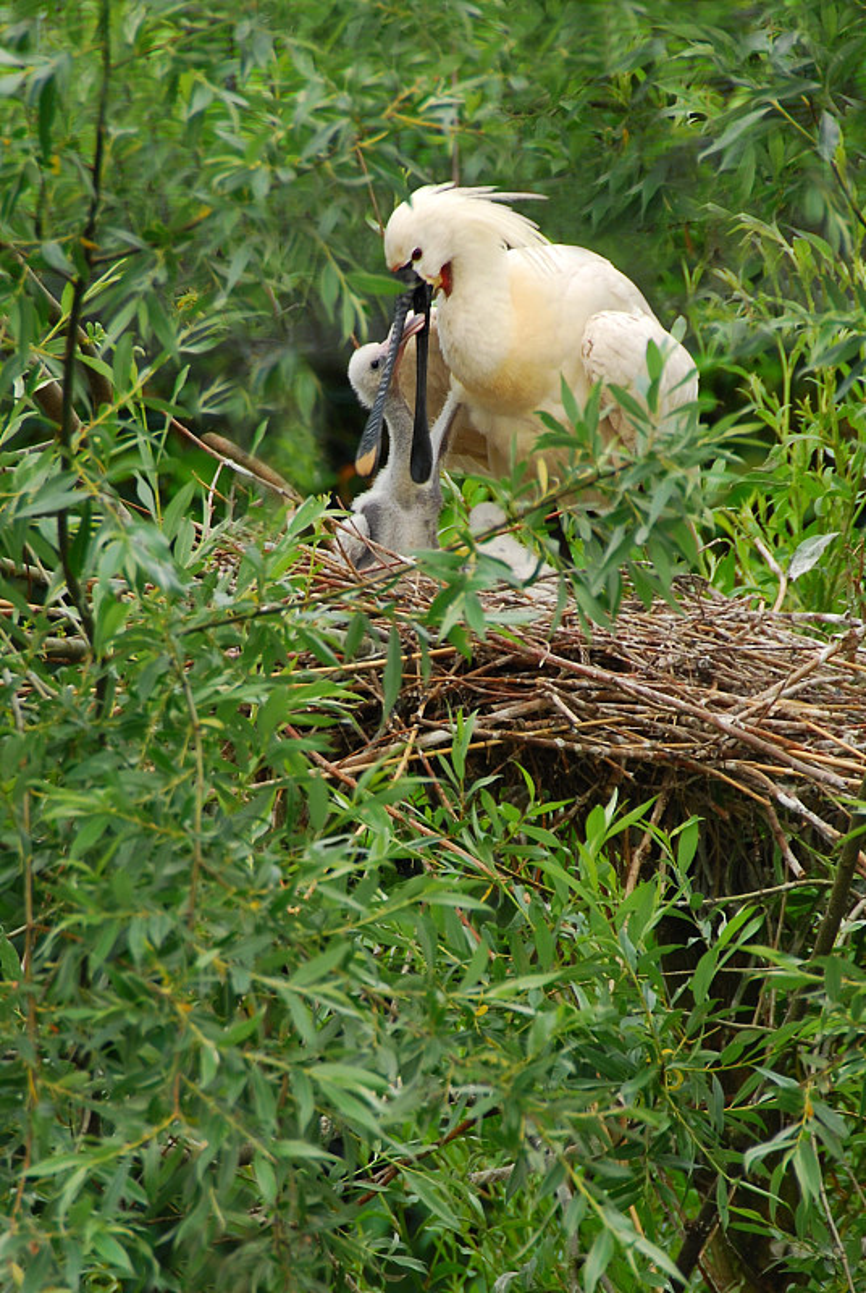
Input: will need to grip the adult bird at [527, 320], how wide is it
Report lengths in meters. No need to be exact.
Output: The adult bird at [527, 320]: about 0.3 m.
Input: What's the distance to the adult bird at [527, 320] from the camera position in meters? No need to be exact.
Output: That's 2.3 m.
